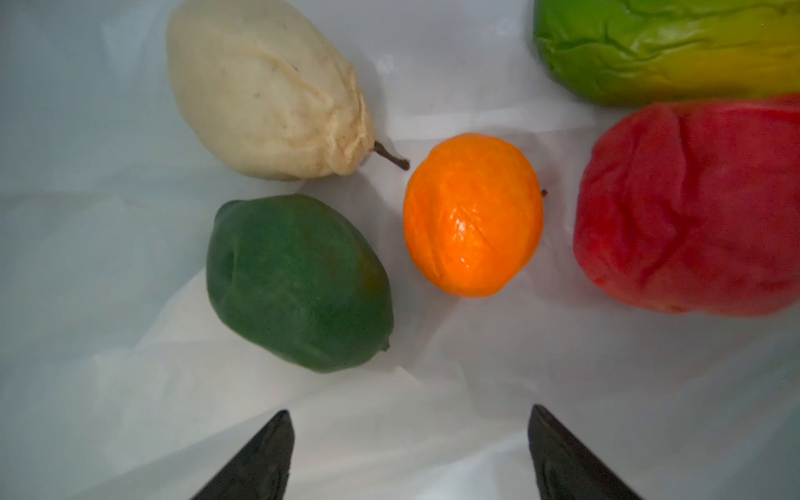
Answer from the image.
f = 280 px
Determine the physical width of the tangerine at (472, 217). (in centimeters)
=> About 5.5 cm, judging by the image.
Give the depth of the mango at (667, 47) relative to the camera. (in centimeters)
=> About 10.2 cm from the camera.
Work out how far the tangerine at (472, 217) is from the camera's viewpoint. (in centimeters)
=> The depth is 10.0 cm.
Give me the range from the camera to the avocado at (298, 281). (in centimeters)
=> Depth: 10.3 cm.
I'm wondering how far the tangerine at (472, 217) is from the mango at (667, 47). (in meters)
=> I'd say 0.092 m.
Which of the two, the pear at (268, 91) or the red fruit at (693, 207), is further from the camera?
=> The pear is deeper.
